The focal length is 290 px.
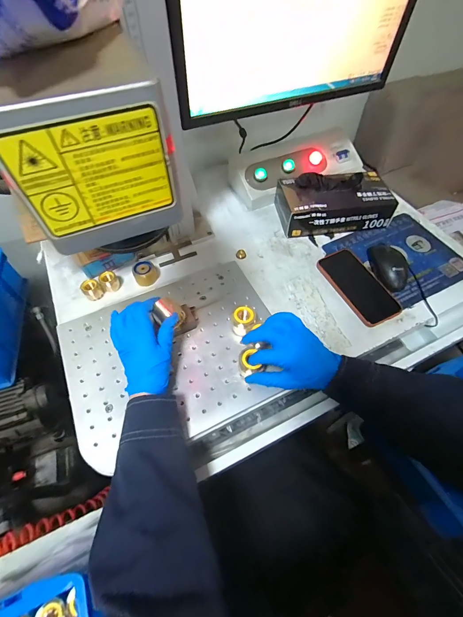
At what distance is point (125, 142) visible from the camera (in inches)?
6.58

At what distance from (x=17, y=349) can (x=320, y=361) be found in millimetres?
751

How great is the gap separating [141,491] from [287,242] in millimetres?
502

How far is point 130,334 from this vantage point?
40.4 centimetres

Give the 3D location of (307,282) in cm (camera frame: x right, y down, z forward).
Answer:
(14.5, -4.9, 55.5)

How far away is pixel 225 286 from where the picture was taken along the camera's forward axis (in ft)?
1.782

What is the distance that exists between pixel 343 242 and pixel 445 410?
358 millimetres

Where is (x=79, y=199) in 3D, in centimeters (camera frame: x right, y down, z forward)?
(-9.4, -6.8, 18.1)

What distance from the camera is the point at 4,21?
0.147 m

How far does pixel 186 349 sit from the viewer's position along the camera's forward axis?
470mm

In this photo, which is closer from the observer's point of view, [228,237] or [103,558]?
[103,558]

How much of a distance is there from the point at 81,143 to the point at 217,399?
0.354 meters

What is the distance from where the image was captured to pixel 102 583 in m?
0.281

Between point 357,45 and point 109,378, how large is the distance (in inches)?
28.50

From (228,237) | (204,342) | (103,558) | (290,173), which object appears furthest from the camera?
(290,173)

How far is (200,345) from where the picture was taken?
47.5 centimetres

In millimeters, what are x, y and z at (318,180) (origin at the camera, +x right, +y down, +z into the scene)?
(175, -257, 585)

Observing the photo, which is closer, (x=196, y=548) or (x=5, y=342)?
(x=196, y=548)

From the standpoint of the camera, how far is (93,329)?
19.41 inches

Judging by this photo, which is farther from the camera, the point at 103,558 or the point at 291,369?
the point at 291,369

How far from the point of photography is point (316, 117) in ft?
3.063

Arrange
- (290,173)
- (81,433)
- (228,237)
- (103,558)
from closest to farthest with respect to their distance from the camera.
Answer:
(103,558) → (81,433) → (228,237) → (290,173)

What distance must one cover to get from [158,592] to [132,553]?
0.042m
